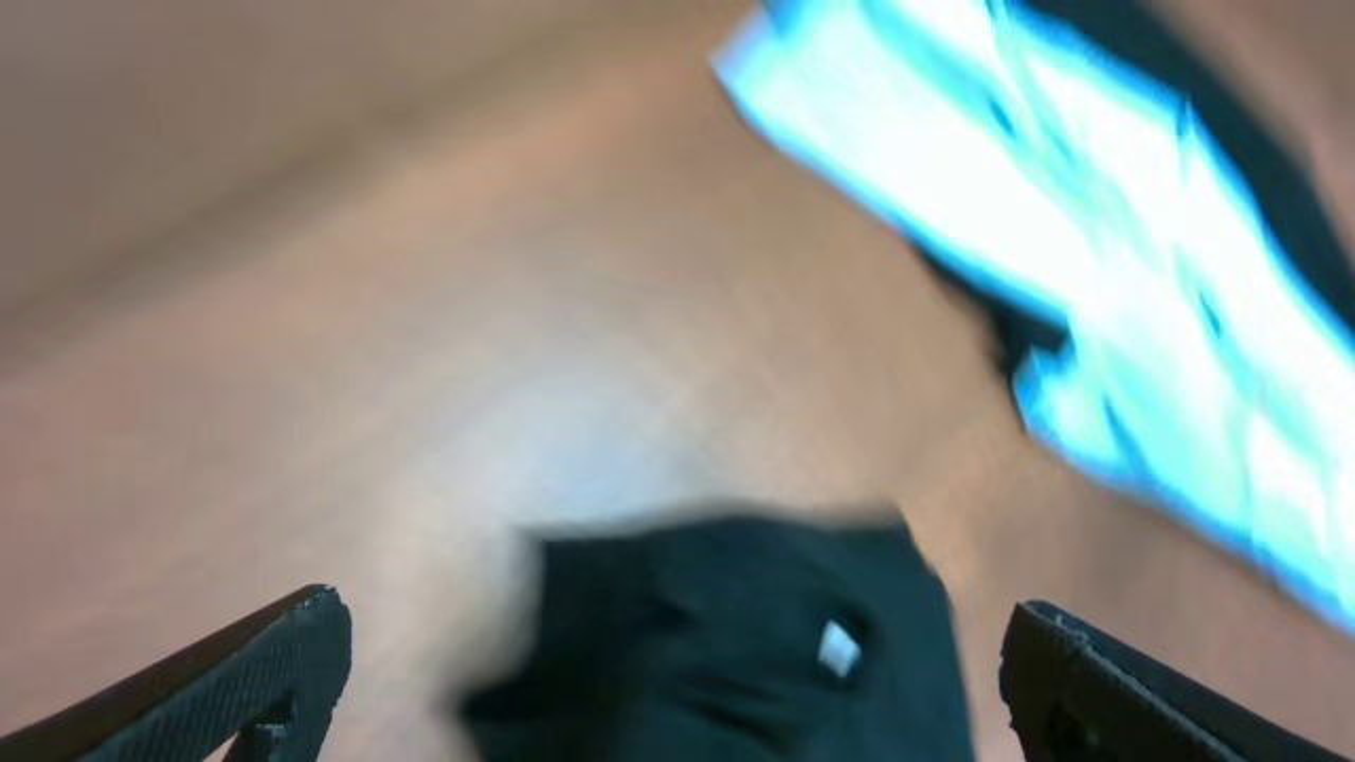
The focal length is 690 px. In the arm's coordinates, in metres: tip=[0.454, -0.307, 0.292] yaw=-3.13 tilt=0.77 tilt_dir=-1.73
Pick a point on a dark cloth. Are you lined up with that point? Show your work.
Dark cloth: pixel (674, 669)
Where the gripper would land, going straight down: (585, 602)
Offset right in the picture: about 0.047 m
Offset up in the picture: about -0.034 m
Picture right, in the arm's axes = (cos(yaw), sin(yaw)) = (cos(-3.13), sin(-3.13)) = (-1.000, -0.012)
Picture up, in the arm's axes = (-sin(yaw), cos(yaw)) = (0.012, -1.000)
Move = offset right * picture right + offset up * picture up = 0.047 * (-1.000, -0.012) + (-0.034) * (0.012, -1.000) = (-0.047, 0.033) m
New position = tip + move = (0.454, -0.307) + (-0.047, 0.033) = (0.407, -0.274) m
Length of the move = sqrt((-0.047)^2 + 0.033^2) = 0.057 m
Lined up (within 0.02 m)? 0.057 >= 0.02, so no
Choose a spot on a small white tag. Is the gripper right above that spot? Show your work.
Small white tag: pixel (839, 652)
Where the gripper would land, going straight down: (585, 602)
Offset right in the picture: about 0.134 m
Offset up in the picture: about -0.025 m
Picture right, in the arm's axes = (cos(yaw), sin(yaw)) = (cos(-3.13), sin(-3.13)) = (-1.000, -0.012)
Picture up, in the arm's axes = (-sin(yaw), cos(yaw)) = (0.012, -1.000)
Move = offset right * picture right + offset up * picture up = 0.134 * (-1.000, -0.012) + (-0.025) * (0.012, -1.000) = (-0.134, 0.023) m
New position = tip + move = (0.454, -0.307) + (-0.134, 0.023) = (0.320, -0.284) m
Length of the move = sqrt((-0.134)^2 + 0.023^2) = 0.136 m
Lined up (within 0.02 m)? 0.136 >= 0.02, so no
